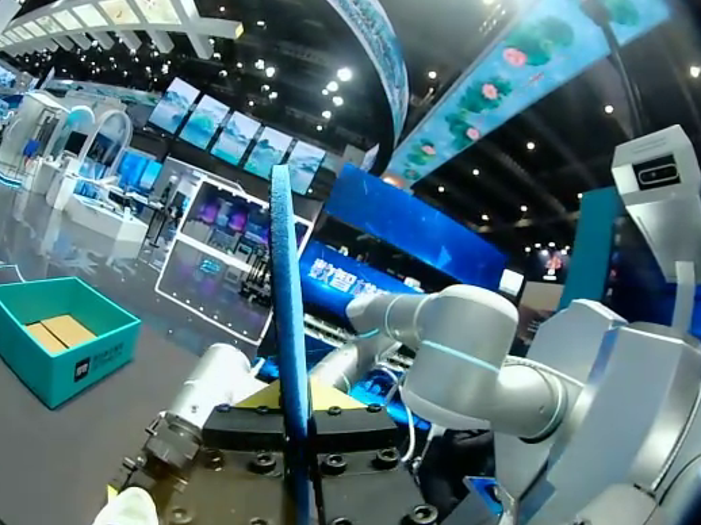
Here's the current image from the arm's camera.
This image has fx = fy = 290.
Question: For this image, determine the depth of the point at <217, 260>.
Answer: 5.39 meters

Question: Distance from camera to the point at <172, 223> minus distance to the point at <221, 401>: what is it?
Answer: 5.04 meters

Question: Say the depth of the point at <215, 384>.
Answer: 0.41 meters

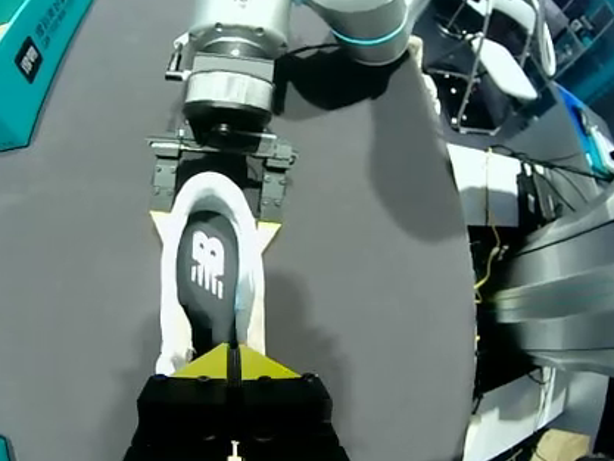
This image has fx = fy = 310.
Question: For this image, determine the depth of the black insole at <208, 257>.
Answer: 0.27 meters

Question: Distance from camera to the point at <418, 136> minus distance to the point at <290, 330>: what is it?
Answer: 0.11 meters

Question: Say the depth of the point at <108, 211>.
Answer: 0.30 meters

